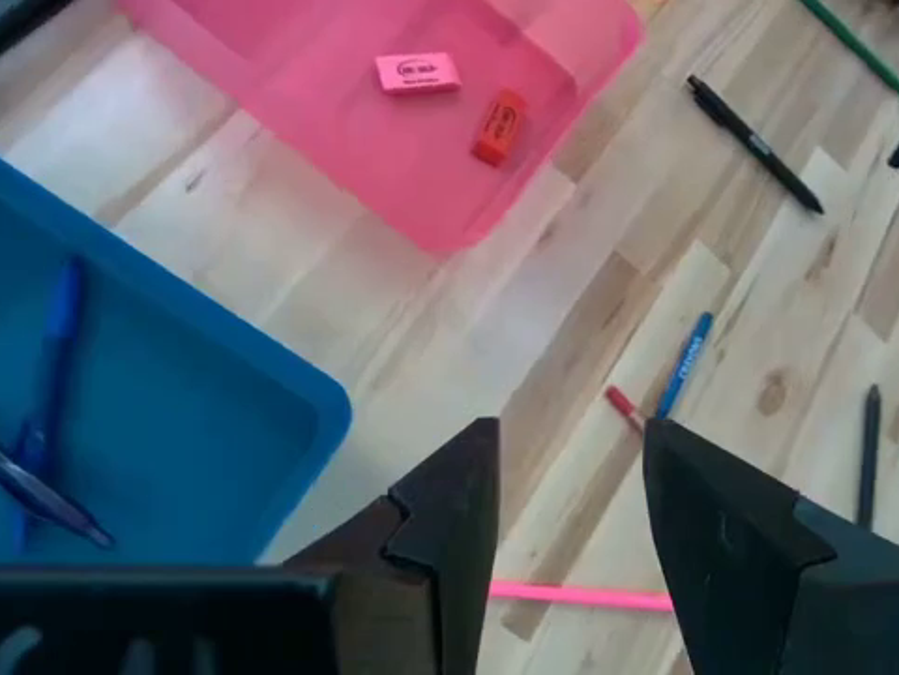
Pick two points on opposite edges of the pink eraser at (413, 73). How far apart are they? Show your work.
True span ≈ 4.9 cm
Edge pixels: (379, 75), (458, 71)
Span in the image = √((458 - 379)² + (75 - 71)²) = 79 px
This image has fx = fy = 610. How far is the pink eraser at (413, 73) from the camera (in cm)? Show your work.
Distance = focal length · true span / span in the image = 610 · 4.9 / 79 = 37.8 cm
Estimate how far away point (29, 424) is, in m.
0.282
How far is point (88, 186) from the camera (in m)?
0.309
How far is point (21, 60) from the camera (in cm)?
30.8
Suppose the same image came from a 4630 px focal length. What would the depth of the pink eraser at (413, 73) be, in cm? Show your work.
Distance = focal length · true span / span in the image = 4630 · 4.9 / 79 = 287.2 cm
